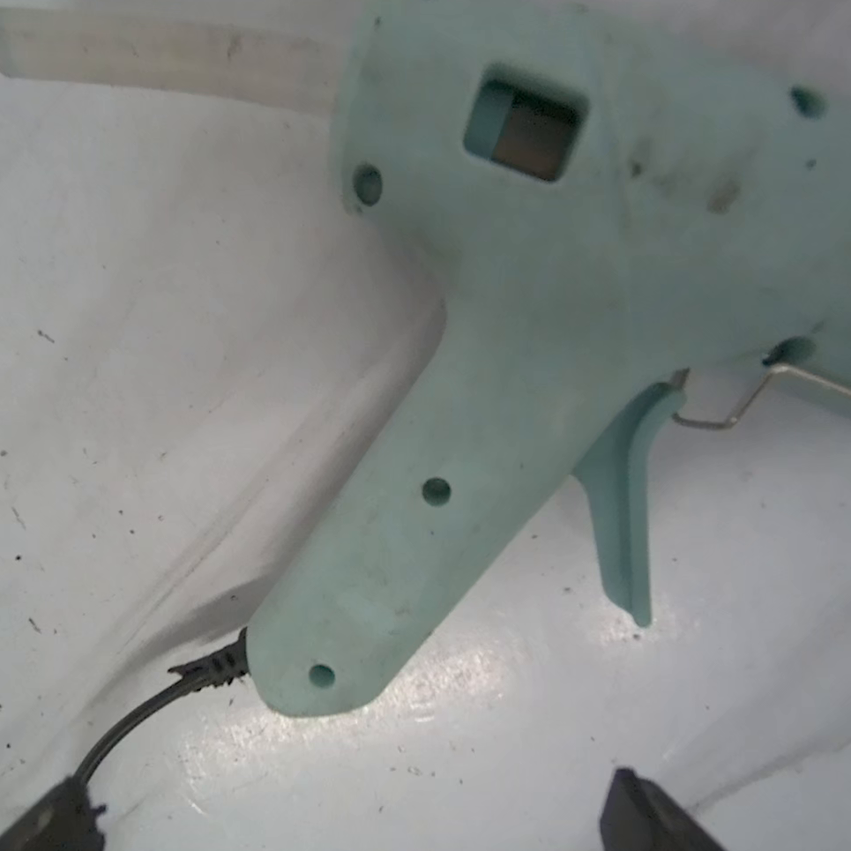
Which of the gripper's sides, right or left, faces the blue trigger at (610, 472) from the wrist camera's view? right
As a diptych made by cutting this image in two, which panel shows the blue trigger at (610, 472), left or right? right
